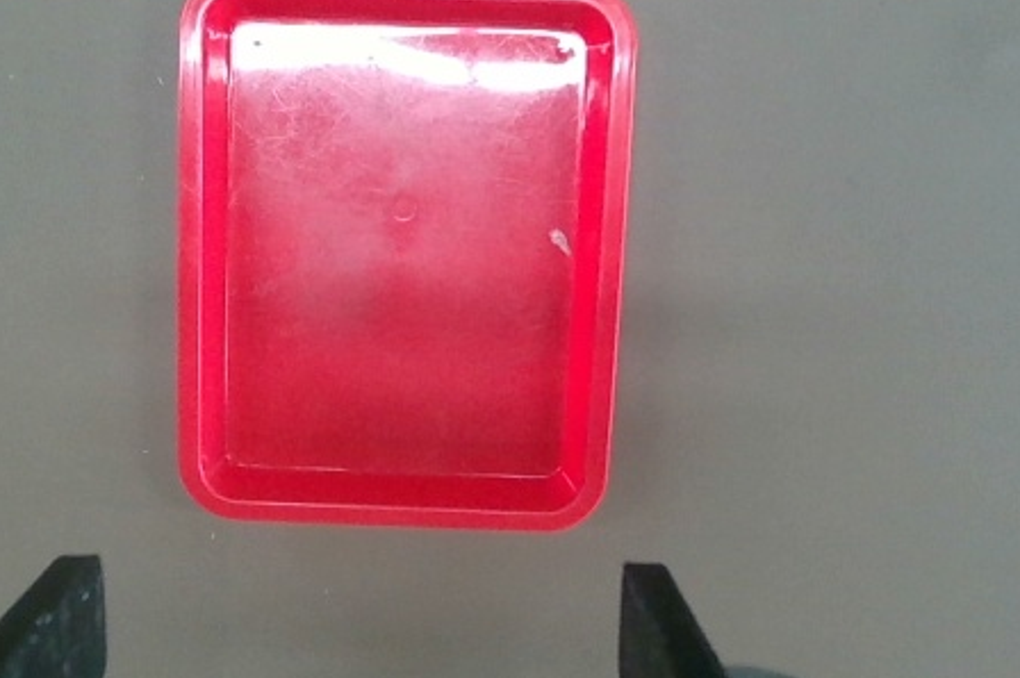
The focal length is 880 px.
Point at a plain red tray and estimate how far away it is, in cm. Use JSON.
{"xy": [399, 283], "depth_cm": 55.6}
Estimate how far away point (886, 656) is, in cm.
58.9
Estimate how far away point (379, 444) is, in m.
0.569
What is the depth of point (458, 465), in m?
0.571
